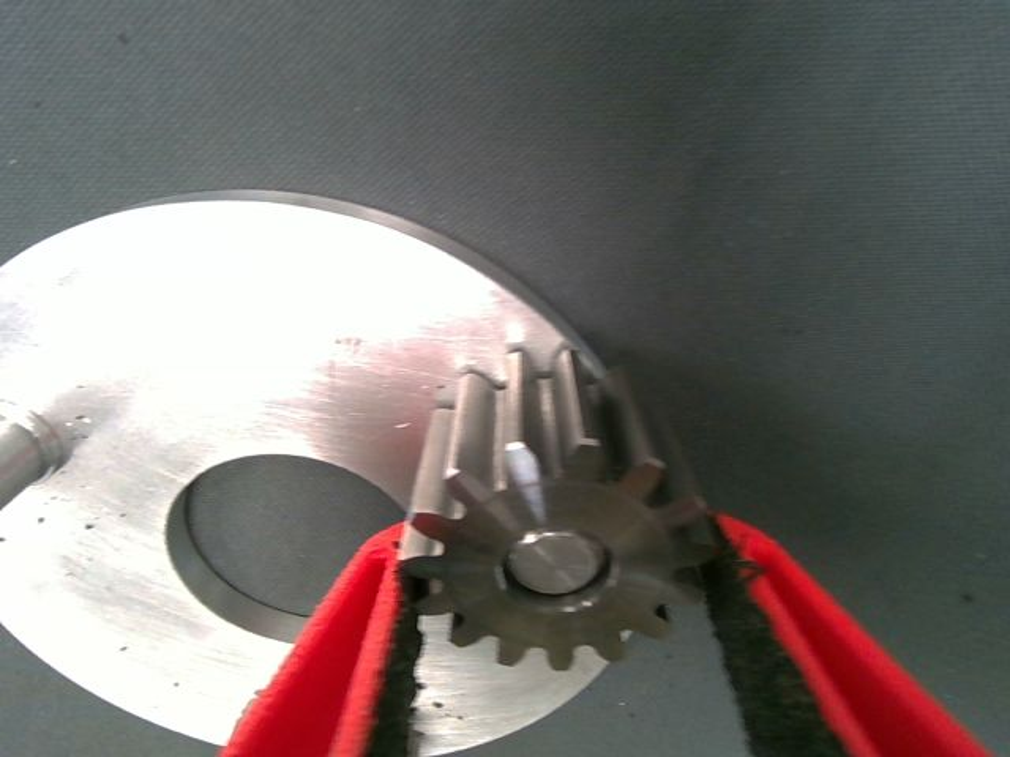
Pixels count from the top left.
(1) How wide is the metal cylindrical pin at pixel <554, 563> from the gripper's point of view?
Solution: 1.3 cm
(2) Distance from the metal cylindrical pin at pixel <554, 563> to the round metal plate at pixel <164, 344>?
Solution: 7.3 cm
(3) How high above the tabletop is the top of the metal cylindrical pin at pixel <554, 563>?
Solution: 3.8 cm
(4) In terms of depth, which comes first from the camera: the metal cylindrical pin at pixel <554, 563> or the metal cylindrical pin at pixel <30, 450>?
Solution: the metal cylindrical pin at pixel <554, 563>
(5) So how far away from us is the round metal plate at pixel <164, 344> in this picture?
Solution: 10.1 cm
